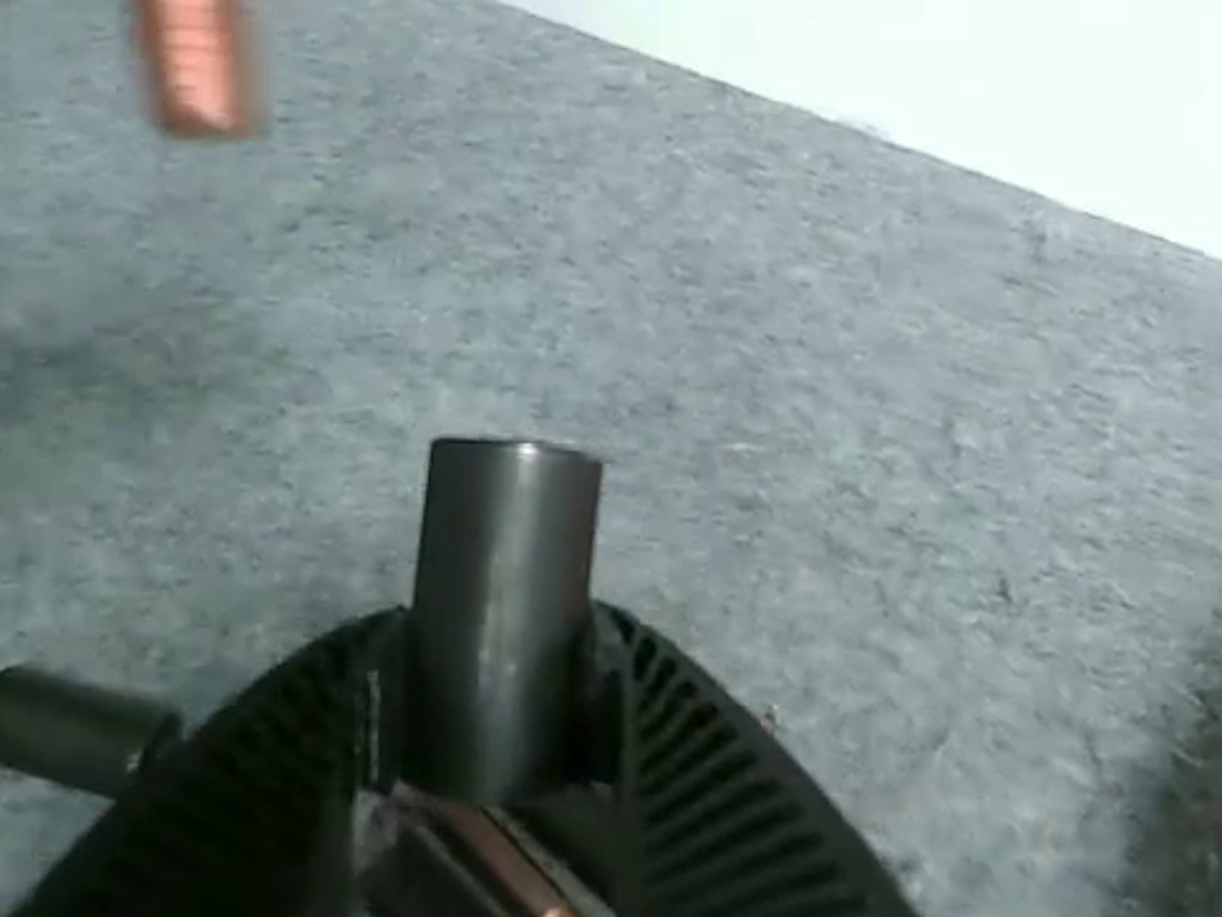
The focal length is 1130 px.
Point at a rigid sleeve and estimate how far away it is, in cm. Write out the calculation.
Location: (502, 575)
Opposite edges: (486, 803), (512, 439)
Span in pixels = √((512 − 486)² + (803 − 439)²) = 365 px
Real span ≈ 3.8 cm
Distance = focal length × real span ÷ span in pixels = 1130 × 3.8 ÷ 365 = 11.8 cm
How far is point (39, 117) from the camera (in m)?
0.398
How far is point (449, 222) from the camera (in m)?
0.370
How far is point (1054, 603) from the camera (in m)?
0.267
